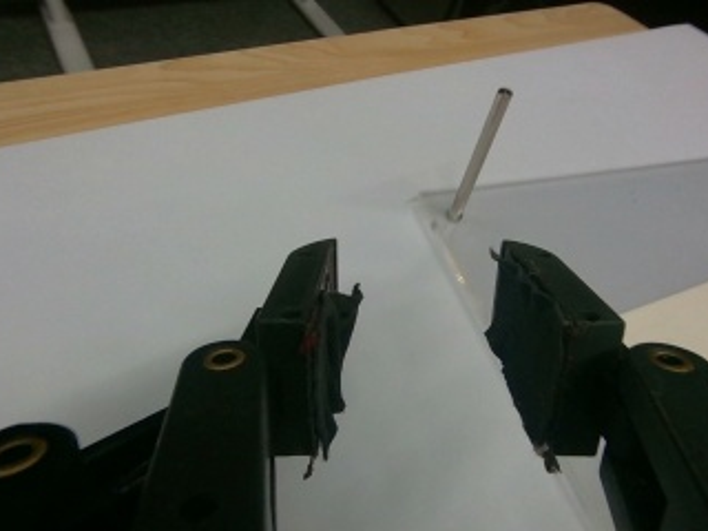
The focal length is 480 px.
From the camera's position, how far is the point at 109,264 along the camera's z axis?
19.3 centimetres

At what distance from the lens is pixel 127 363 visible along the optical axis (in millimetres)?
168

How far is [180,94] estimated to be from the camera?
0.298 m

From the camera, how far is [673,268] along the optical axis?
24.0 cm

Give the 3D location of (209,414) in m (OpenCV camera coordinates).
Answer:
(-0.018, 0.019, 0.061)

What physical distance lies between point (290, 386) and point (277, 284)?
0.020 m

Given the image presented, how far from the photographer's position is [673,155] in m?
0.308

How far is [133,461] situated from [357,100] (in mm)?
258

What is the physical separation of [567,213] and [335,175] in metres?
0.126

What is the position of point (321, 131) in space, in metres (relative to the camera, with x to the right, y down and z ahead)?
(-0.017, -0.073, 0.264)

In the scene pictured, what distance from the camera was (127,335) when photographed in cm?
17.5

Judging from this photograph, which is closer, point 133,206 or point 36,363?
point 36,363

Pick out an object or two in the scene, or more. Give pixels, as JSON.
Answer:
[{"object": "post", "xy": [481, 149]}]

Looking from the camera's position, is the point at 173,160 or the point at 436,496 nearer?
the point at 436,496

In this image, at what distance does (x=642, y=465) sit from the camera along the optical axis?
0.205 ft

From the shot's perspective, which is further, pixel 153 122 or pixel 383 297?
pixel 153 122

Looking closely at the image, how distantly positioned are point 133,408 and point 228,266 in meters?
0.065

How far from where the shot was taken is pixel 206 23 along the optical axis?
61.17 inches
